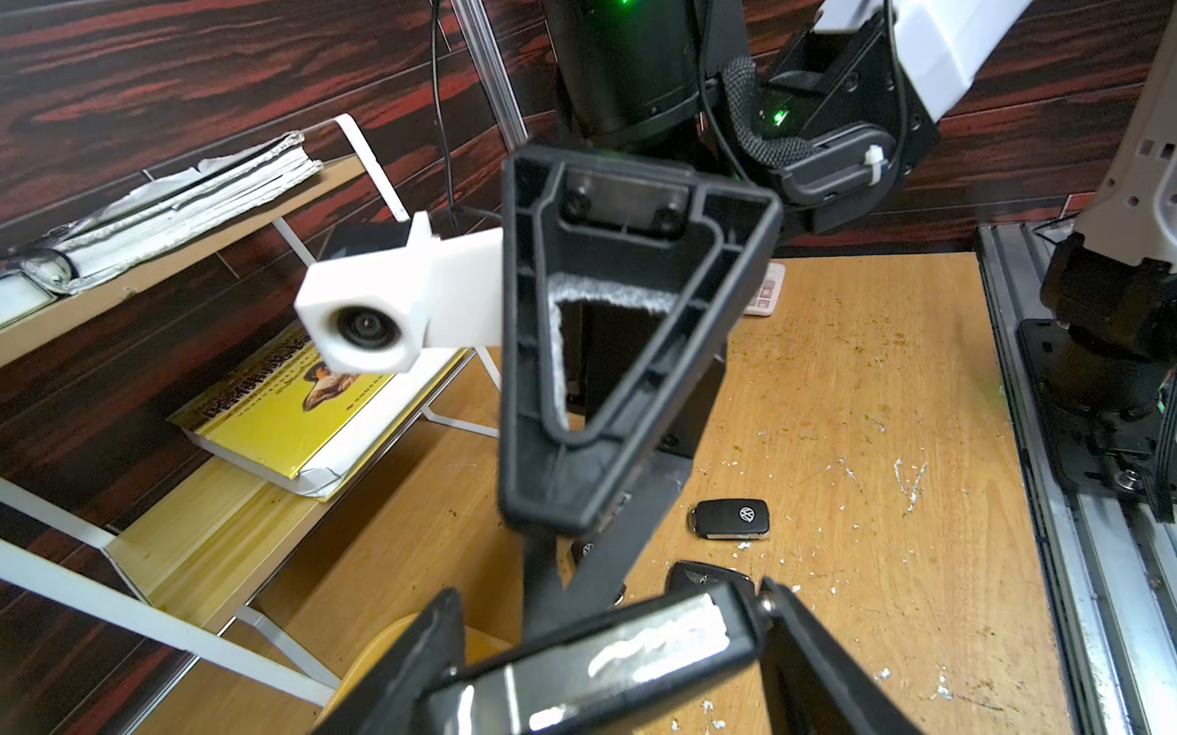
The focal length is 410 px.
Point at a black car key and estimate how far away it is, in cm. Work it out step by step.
Position in the image: (733, 516)
Edge pixels: (688, 519), (769, 519)
Apparent span = 769 - 688 = 81 px
Actual span ≈ 6.9 cm
Distance from the camera = focal length * actual span / apparent span = 410 * 6.9 / 81 = 34.9 cm
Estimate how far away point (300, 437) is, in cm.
31.1
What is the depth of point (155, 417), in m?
0.41
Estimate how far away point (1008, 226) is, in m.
0.55
